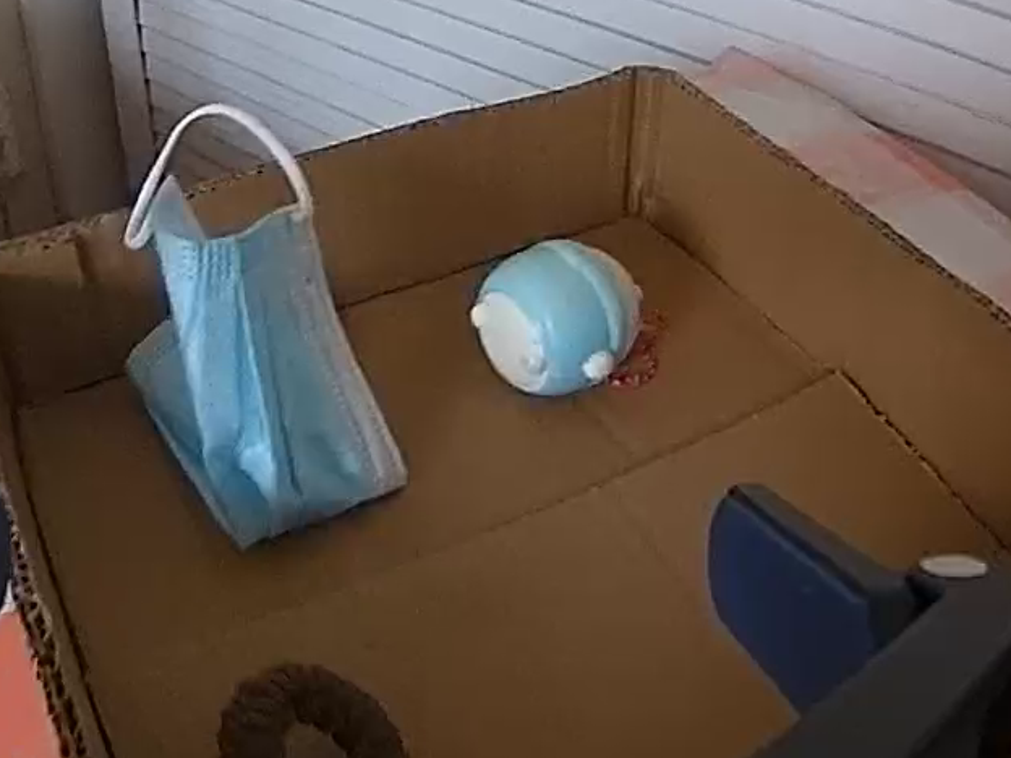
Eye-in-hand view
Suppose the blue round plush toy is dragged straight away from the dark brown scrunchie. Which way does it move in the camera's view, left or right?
right
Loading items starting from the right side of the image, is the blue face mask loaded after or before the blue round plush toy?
after
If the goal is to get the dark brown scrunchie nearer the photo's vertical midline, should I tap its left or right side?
left
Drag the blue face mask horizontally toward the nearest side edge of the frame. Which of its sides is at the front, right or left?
left
